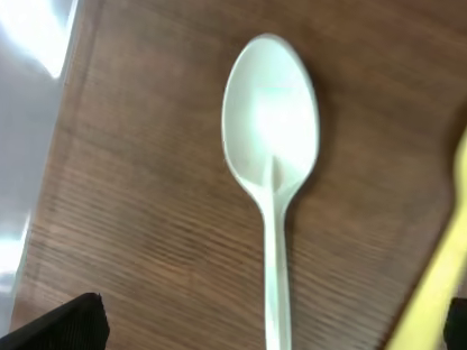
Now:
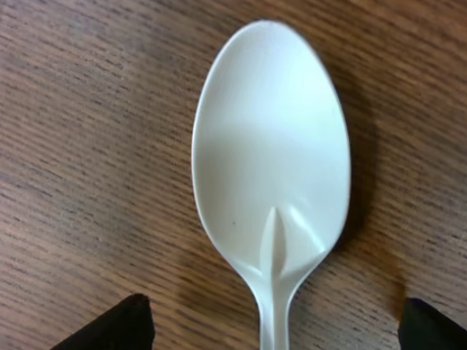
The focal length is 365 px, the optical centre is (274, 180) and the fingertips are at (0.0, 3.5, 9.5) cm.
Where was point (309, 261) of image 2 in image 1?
[296, 182]
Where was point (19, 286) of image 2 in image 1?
[96, 219]
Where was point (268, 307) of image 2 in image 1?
[270, 213]
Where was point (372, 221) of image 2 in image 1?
[334, 158]
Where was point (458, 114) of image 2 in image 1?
[378, 90]
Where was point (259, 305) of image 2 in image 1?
[264, 214]
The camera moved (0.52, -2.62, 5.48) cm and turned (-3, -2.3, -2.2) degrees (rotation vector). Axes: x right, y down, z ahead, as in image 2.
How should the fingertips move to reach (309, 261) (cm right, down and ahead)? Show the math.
Same point in image 1: (296, 182)
Lens distortion: small
With the camera's turn undone = (296, 182) rotated by (3, 2.3, 2.2) degrees = (311, 164)
Shift in y = 164 - 261 = -97 px
Pixels from centre = 164 - 180 = -16 px
Depth = (focal length * move down - pixels from centre * move ahead) / shift = (365 * (-2.62) - (-16) * 5.48) / (-97) = (-956.3 - (-87.68)) / (-97) = -868.62 / (-97) = 9.0 cm
Right of the camera = (x - centre x) * depth / focal length = (309 - 274) * 9.0 / 365 = 0.9 cm
Down from the camera = (y - centre y) * depth / focal length = (261 - 180) * 9.0 / 365 = 2.0 cm
Offset = (right, down, depth) - fingertips = (0.9, 2.0, 9.0) - (0.0, 3.5, 9.5) = (0.9, -1.5, -0.5) cm
Between the fingers? maybe
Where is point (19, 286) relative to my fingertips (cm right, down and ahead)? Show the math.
Same point in image 1: (96, 219)
Lens distortion: small
With the camera's turn undone = (96, 219) rotated by (3, 2.3, 2.2) degrees = (113, 193)
Shift in x = 113 - 19 = 94 px
Pixels from centre = 113 - 274 = -161 px
Depth = (focal length * move right - pixels from centre * move ahead) / shift = (365 * 0.52 - (-161) * 5.48) / 94 = (189.8 - (-882.28)) / 94 = 1072.08 / 94 = 11.4 cm
Right of the camera: about -8.1 cm
Down from the camera: about 3.4 cm
Offset = (right, down, depth) - fingertips = (-8.1, 3.4, 11.4) - (0.0, 3.5, 9.5) = (-8.1, -0.1, 1.9) cm
Between the fingers? no
